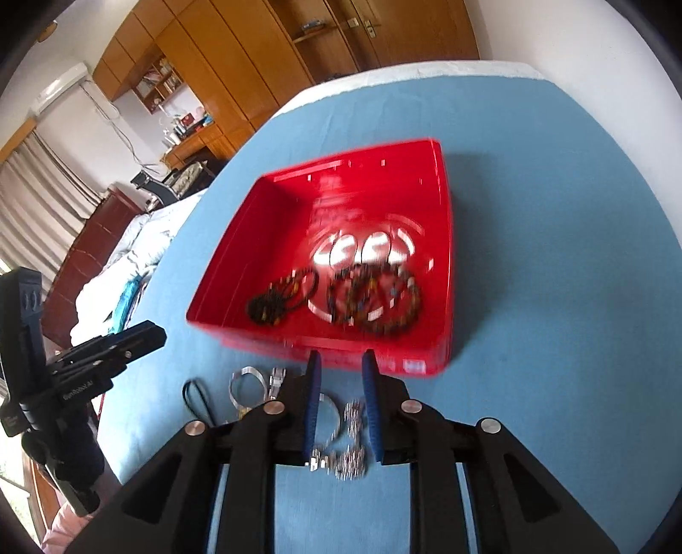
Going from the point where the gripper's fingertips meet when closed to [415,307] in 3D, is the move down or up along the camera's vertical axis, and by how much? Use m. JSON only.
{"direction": "up", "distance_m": 0.021}

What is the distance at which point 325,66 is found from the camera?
1.601 metres

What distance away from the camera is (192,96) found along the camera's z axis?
7.168 feet

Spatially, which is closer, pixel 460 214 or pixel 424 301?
pixel 424 301

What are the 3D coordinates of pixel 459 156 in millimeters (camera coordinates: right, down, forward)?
(168, -188, 306)

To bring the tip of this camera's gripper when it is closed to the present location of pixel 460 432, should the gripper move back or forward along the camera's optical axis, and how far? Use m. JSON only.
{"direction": "back", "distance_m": 0.064}

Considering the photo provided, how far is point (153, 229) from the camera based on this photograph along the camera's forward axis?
5.699 feet

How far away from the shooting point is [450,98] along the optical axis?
42.1 centimetres

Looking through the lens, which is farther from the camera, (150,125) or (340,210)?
(150,125)

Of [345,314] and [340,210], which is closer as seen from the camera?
[345,314]

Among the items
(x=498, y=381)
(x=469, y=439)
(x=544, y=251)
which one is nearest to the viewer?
(x=469, y=439)

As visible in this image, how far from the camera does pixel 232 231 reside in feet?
0.977

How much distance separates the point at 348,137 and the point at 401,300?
37.3 centimetres

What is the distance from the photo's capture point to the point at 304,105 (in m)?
0.724

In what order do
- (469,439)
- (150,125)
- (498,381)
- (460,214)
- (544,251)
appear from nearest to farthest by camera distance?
(469,439) < (498,381) < (544,251) < (460,214) < (150,125)

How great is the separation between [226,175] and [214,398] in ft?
1.888

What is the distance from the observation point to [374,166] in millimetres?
285

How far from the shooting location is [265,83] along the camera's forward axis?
5.172 feet

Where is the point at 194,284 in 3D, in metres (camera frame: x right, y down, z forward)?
(-0.240, -0.008, 0.383)

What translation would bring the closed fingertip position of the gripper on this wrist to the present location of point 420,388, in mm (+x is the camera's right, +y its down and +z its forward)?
(61, 41, 57)

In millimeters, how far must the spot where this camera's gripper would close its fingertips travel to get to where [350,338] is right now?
103

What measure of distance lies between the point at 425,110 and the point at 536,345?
0.477 metres

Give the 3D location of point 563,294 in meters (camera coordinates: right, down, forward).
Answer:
(0.197, 0.005, 0.168)

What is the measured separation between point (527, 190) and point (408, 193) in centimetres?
15.2

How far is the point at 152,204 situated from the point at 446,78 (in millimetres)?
2999

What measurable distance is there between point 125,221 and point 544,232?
3245 mm

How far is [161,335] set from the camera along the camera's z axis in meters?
0.173
